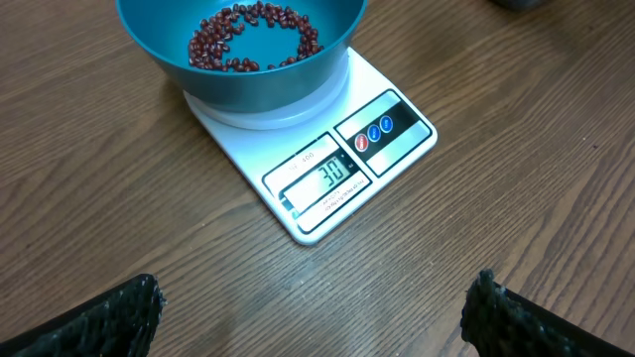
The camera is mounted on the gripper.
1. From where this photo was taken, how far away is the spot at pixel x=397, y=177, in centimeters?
25.8 centimeters
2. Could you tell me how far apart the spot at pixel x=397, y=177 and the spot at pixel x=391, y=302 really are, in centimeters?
9.5 centimeters
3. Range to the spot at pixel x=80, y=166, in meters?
0.265 meters
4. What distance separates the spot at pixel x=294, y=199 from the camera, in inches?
9.4 inches
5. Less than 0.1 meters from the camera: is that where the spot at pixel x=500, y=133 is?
nope
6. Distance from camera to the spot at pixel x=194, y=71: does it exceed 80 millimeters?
yep
